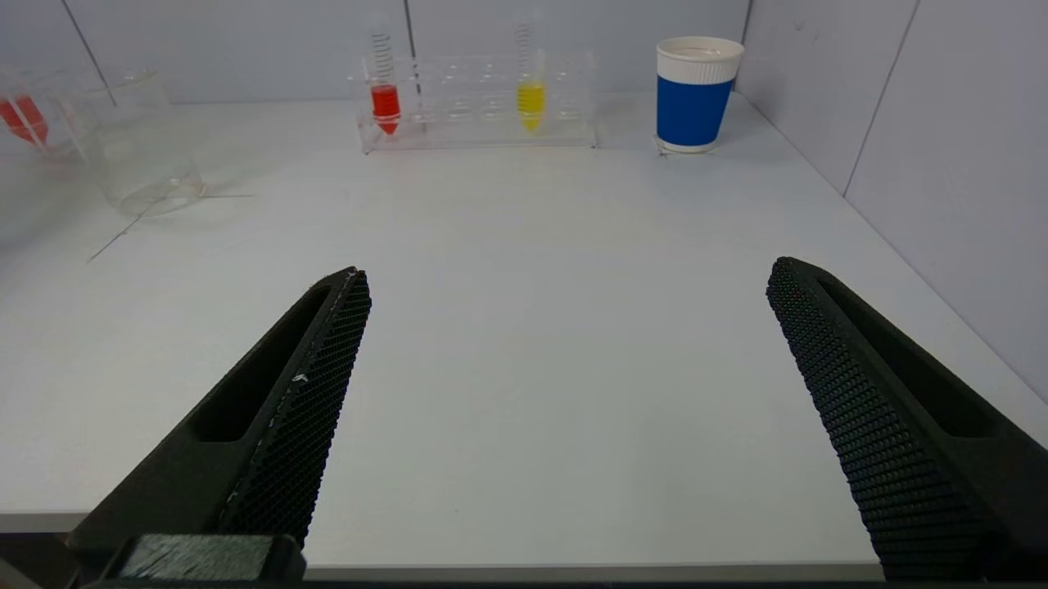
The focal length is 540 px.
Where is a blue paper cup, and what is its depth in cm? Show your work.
Position in the image: (689, 115)
Edges: (700, 37), (700, 152)
Apparent span = 152 - 37 = 115 px
True span: about 11.2 cm
Depth = focal length * true span / apparent span = 540 * 11.2 / 115 = 52.6 cm
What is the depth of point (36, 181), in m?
0.51
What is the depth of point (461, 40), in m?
0.64
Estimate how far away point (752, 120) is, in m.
0.59
